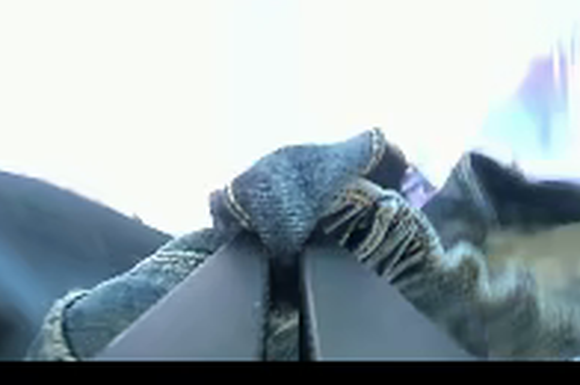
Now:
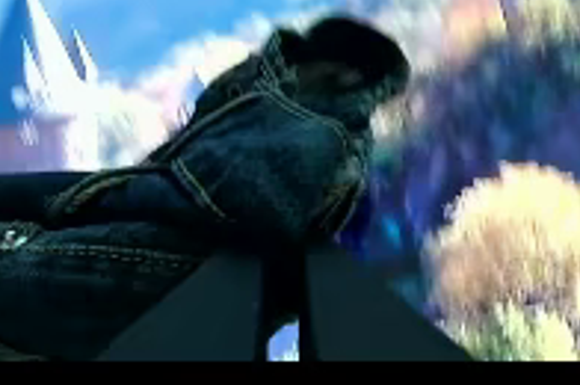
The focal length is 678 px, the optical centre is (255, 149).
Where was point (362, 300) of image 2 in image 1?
on the gripper
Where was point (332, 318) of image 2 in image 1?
on the gripper
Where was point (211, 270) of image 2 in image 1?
on the gripper
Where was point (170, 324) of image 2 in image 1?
on the gripper
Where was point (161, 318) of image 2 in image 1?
on the gripper
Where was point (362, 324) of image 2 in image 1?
on the gripper
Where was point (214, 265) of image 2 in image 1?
on the gripper
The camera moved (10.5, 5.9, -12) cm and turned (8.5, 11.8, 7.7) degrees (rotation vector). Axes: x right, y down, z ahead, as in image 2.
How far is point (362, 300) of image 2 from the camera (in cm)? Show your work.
Same point in image 1: it moves with the camera, so can't triangulate
Depth by eye ≈ 11.9 cm
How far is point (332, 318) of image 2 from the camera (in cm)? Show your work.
Same point in image 1: it moves with the camera, so can't triangulate
Depth by eye ≈ 11.4 cm
